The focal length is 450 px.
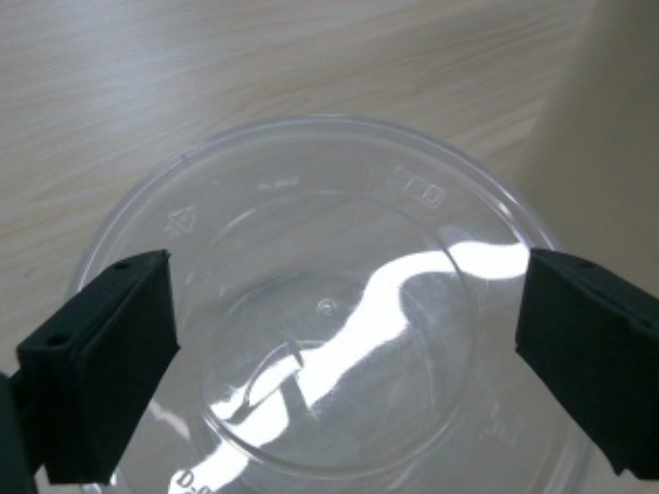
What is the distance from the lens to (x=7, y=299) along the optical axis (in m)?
0.171

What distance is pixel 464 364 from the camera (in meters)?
0.167

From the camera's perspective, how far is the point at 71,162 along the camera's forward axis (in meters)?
0.206

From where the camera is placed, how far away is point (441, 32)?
0.268 metres

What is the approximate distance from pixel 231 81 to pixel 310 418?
175 millimetres

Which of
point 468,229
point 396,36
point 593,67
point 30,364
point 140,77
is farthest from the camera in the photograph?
point 396,36

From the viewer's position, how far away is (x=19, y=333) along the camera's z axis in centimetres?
16.5

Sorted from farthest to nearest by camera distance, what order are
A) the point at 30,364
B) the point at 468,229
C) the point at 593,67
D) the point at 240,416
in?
the point at 468,229 > the point at 240,416 > the point at 593,67 > the point at 30,364

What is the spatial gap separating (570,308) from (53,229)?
19.4cm

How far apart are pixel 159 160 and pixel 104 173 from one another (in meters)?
0.025

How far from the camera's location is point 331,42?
25.9cm

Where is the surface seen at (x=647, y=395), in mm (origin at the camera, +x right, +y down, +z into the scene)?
(45, 21, 65)

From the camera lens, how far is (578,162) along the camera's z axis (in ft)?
0.492

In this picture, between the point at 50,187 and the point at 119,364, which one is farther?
the point at 50,187

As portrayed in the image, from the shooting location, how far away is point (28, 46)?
24.6 centimetres

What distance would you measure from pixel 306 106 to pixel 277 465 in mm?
167

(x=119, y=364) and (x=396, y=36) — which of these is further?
(x=396, y=36)

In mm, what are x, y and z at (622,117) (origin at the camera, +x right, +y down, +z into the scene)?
(84, -37, 131)

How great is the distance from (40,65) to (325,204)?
182 millimetres

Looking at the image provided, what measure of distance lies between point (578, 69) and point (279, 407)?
14.6cm

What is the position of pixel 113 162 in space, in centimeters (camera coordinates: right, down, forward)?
(-10.1, -3.9, 20.7)

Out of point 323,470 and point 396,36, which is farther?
point 396,36

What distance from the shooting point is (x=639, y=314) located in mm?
69
